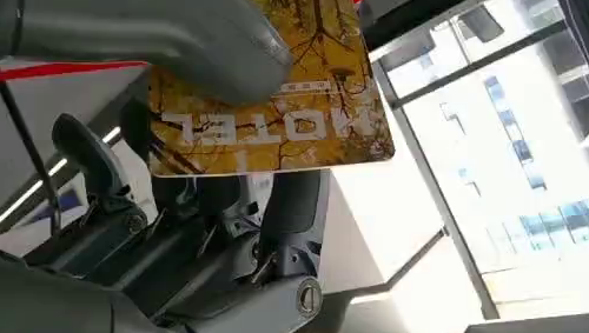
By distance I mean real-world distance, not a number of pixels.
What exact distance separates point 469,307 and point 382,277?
2.919ft

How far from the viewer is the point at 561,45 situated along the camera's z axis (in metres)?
3.13

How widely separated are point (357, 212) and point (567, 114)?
56.40 inches

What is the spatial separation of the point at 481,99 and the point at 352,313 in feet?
5.37

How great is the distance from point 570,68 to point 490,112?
1.700 ft

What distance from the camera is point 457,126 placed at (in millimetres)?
3532

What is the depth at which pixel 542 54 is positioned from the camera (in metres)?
3.19

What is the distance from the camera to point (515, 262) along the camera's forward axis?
11.804ft

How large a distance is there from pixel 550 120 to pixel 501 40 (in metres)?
0.59

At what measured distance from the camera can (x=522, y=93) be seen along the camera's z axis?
3.29 meters

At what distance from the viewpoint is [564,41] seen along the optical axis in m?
3.11

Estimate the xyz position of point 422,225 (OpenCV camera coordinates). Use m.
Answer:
(0.861, 0.401, 3.484)

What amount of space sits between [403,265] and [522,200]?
3.139ft

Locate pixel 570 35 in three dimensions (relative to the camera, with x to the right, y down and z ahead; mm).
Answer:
(1623, -769, 3084)

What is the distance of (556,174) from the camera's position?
10.891ft

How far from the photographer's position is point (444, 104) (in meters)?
3.54

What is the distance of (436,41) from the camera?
3.49 metres

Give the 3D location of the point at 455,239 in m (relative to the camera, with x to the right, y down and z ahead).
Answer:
(1.142, 0.523, 3.673)
